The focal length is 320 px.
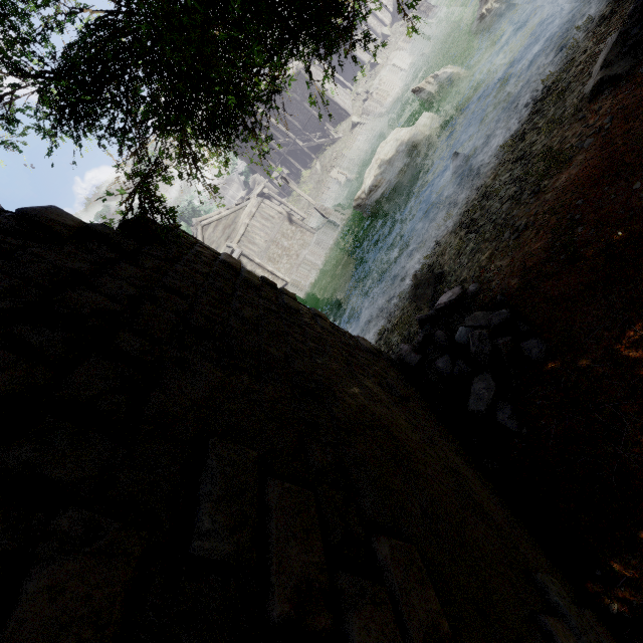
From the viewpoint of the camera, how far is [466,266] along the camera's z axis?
28.8 feet

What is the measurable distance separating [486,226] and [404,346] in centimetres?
412

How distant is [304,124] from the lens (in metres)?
36.4

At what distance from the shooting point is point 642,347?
13.3ft

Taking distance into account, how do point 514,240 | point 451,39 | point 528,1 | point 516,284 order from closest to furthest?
point 516,284, point 514,240, point 528,1, point 451,39

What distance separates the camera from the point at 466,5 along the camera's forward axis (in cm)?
2483

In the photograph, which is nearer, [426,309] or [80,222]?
[80,222]

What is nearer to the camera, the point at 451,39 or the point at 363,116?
the point at 451,39

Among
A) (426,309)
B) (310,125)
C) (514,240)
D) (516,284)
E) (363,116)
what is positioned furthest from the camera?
(310,125)

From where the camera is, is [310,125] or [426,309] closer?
[426,309]

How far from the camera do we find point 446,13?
90.5 feet

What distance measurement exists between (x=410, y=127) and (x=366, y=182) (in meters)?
4.02

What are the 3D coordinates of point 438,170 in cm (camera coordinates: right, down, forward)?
(589, -761, 1617)

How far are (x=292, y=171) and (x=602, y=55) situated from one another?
38.1 meters

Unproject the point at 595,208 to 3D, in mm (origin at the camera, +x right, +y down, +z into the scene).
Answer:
(4740, -1957, 5566)

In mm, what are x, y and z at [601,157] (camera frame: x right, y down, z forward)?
(5273, -3096, 6059)

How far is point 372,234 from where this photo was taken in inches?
787

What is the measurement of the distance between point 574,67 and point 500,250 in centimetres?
653

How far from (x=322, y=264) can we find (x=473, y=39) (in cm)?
1661

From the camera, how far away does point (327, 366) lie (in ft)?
14.5

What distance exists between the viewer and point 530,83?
38.0ft

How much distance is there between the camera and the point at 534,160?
8.38 m

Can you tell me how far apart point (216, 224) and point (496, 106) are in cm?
2074
